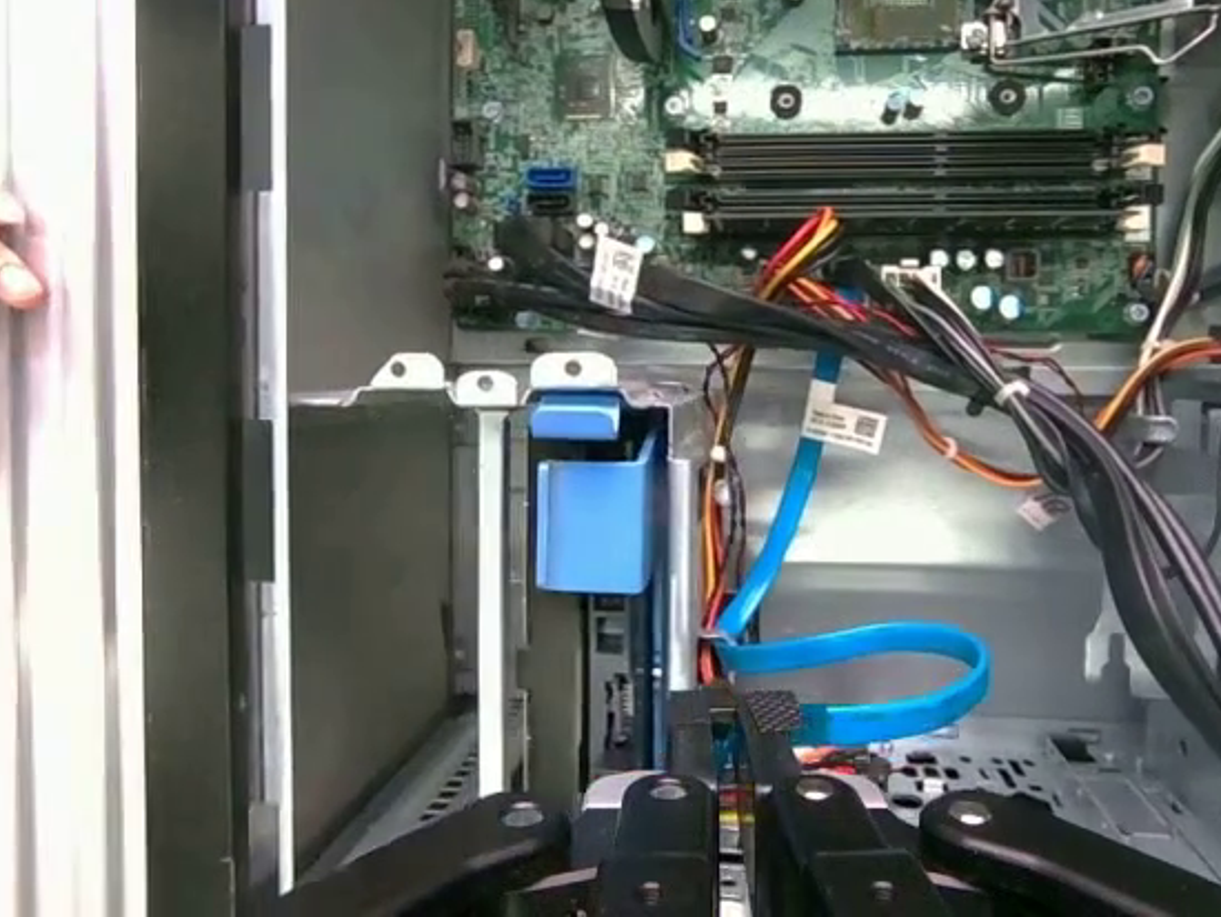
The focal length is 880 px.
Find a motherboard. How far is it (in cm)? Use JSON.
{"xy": [715, 45], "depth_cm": 30.8}
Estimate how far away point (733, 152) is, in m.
0.301
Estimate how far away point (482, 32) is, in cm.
31.7
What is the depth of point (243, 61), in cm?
16.8
